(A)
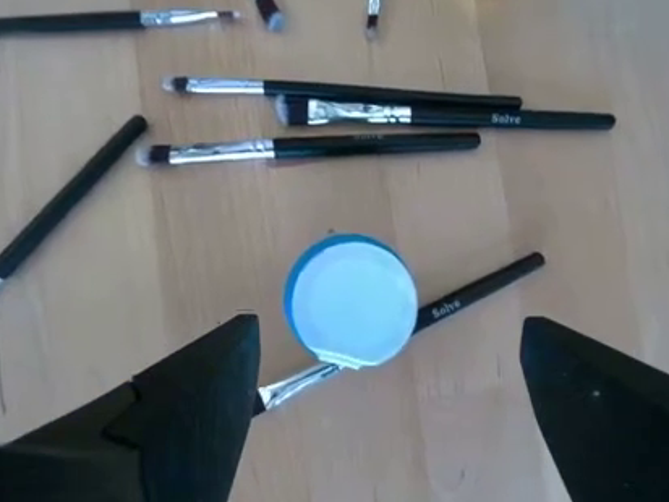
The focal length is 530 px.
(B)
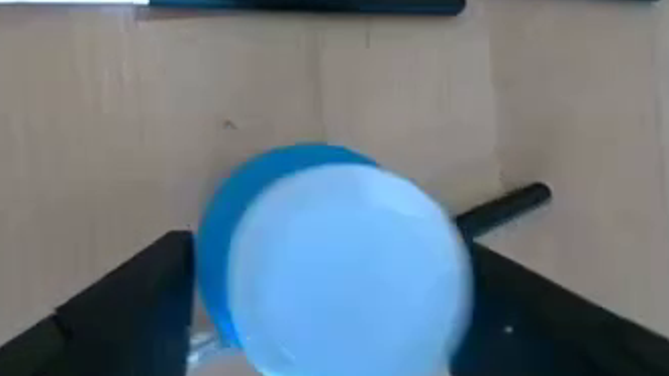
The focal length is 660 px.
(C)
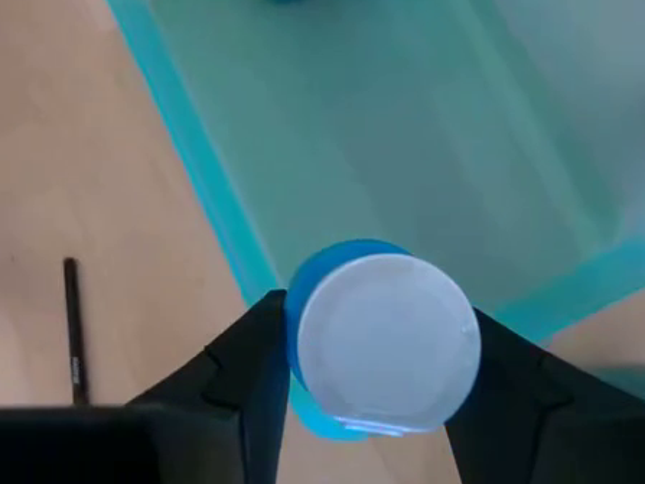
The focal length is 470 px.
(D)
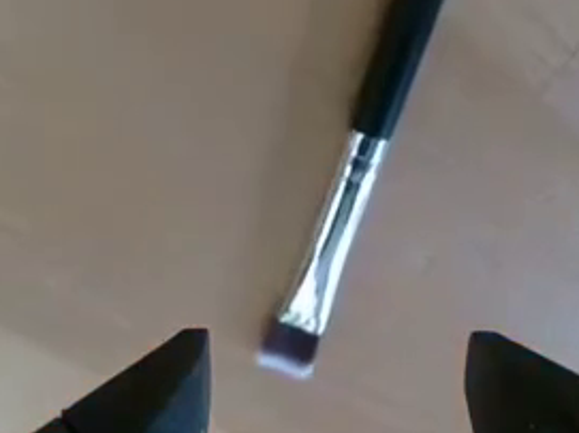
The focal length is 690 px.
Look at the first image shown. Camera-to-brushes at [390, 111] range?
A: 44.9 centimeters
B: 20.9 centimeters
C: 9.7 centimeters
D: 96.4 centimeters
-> B: 20.9 centimeters
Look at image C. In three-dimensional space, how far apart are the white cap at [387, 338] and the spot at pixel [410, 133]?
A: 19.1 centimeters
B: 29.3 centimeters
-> A: 19.1 centimeters
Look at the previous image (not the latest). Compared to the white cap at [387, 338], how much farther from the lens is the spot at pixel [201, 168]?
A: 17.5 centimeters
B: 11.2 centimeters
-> A: 17.5 centimeters
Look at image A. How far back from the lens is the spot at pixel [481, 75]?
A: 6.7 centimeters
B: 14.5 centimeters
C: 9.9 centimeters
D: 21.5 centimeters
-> D: 21.5 centimeters
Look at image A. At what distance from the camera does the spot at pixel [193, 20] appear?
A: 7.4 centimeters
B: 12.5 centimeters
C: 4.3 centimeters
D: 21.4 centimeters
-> D: 21.4 centimeters
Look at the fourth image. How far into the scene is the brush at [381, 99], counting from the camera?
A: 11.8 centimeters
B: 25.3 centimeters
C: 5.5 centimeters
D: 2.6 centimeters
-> A: 11.8 centimeters
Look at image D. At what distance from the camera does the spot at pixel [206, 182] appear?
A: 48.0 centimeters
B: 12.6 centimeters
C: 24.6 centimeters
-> B: 12.6 centimeters
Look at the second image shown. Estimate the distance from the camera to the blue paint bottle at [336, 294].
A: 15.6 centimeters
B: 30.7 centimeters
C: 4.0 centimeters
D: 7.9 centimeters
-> D: 7.9 centimeters
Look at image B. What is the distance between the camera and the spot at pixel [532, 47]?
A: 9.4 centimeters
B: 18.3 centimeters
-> B: 18.3 centimeters
